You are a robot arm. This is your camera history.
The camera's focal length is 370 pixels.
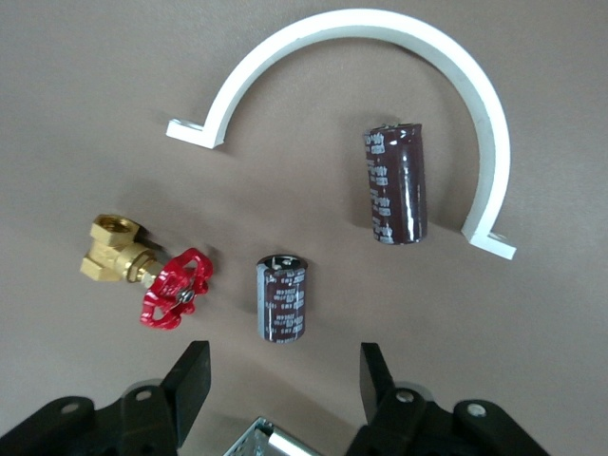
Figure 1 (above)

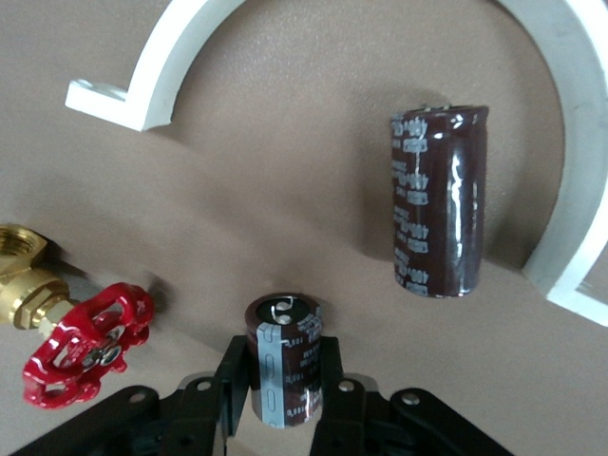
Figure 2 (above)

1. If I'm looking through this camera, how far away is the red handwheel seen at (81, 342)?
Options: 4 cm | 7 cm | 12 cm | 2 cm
12 cm
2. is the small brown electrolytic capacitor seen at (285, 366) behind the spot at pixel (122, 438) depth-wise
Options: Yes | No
Yes
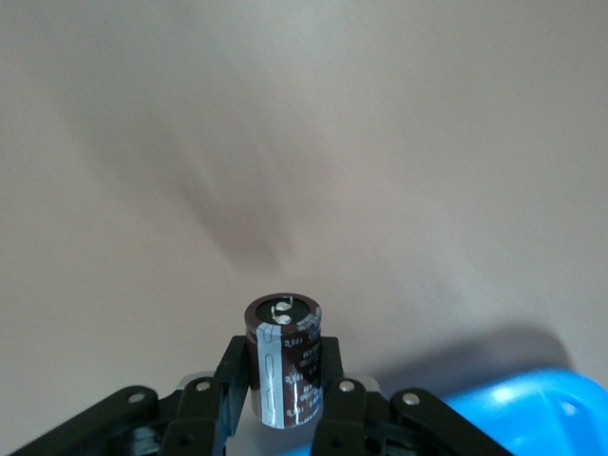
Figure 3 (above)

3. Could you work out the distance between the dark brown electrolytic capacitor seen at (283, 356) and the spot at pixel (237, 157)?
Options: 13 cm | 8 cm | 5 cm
13 cm
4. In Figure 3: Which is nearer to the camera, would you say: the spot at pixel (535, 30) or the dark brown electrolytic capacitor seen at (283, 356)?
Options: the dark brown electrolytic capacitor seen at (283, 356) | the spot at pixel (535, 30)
the dark brown electrolytic capacitor seen at (283, 356)
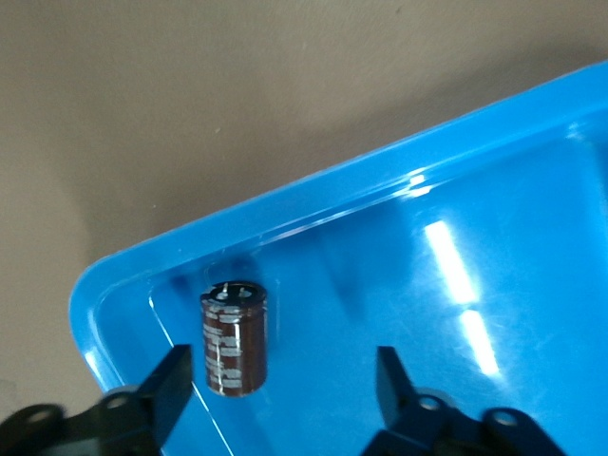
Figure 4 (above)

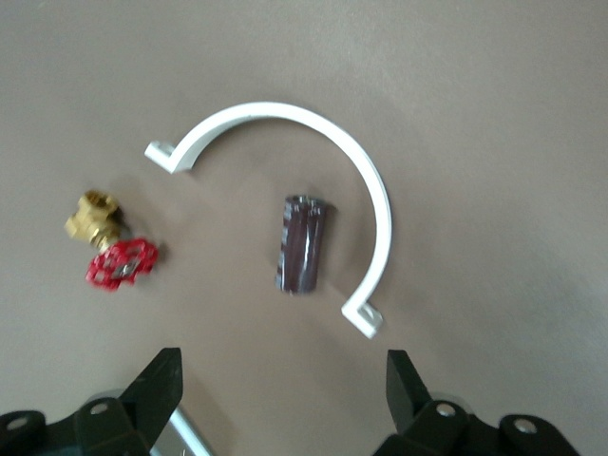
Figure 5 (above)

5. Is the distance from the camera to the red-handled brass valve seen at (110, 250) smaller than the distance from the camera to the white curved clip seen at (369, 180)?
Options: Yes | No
No
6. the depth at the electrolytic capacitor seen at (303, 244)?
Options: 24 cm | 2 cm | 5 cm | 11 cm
24 cm
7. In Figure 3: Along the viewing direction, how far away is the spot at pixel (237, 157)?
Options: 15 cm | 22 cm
22 cm
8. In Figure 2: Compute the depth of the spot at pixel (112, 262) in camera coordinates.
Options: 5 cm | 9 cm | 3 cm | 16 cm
16 cm
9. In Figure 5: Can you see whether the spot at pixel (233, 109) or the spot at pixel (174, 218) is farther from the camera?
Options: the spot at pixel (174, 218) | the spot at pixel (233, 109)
the spot at pixel (174, 218)
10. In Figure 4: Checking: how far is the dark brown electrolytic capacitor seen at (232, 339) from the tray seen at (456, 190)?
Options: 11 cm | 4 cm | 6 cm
11 cm
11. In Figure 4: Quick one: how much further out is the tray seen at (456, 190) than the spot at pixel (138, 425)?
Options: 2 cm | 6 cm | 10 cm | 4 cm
6 cm
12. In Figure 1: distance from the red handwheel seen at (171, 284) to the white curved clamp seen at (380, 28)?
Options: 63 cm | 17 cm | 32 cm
17 cm
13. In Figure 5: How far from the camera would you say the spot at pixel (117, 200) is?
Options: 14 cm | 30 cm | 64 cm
30 cm
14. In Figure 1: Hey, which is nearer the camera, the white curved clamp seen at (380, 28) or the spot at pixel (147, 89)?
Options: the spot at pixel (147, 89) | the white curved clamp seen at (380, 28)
the white curved clamp seen at (380, 28)
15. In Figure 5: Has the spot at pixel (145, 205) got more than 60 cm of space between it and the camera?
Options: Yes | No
No
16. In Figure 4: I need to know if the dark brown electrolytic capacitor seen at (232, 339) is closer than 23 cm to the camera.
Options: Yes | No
Yes
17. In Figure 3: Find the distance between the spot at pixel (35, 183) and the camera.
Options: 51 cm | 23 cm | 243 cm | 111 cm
23 cm
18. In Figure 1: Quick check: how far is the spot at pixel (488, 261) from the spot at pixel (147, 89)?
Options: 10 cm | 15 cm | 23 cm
23 cm
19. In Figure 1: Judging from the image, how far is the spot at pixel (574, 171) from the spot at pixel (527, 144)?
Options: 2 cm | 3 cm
3 cm
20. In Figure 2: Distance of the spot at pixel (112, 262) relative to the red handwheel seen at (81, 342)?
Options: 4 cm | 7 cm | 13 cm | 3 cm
4 cm
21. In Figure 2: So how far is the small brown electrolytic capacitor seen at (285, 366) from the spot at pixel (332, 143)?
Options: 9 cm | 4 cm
9 cm
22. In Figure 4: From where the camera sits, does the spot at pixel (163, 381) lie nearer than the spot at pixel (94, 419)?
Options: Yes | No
No
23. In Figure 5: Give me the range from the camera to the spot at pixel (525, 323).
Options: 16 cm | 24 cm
24 cm
